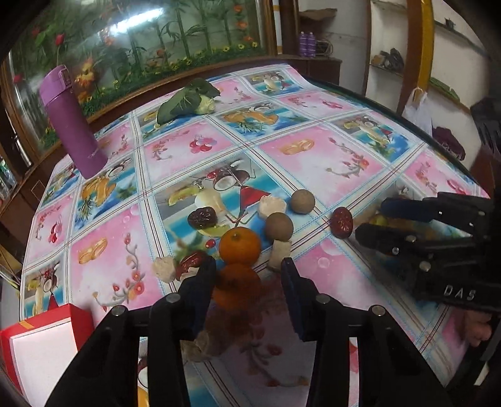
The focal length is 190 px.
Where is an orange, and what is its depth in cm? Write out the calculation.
Pixel: (240, 243)
Edge pixels: (219, 244), (260, 247)
Span in the image = √((260 − 219)² + (247 − 244)²) = 41 px
Real span ≈ 3.0 cm
Distance from the camera = focal length × real span / span in the image = 190 × 3.0 / 41 = 13.9 cm
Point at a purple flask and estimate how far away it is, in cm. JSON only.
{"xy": [87, 160], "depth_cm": 25.0}
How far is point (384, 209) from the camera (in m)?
0.155
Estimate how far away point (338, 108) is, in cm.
32.9
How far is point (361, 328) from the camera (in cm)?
6.3
